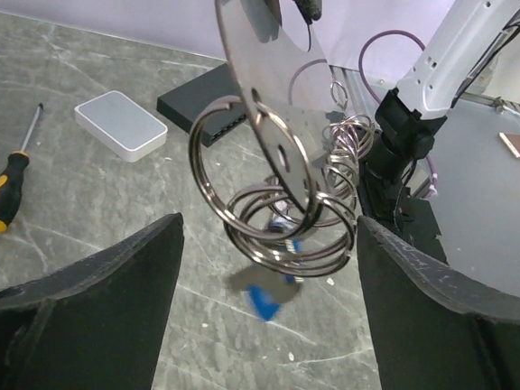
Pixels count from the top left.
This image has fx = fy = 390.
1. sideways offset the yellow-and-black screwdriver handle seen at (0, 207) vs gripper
Left by 27.5 cm
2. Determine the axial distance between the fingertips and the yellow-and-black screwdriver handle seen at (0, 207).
13.2 cm
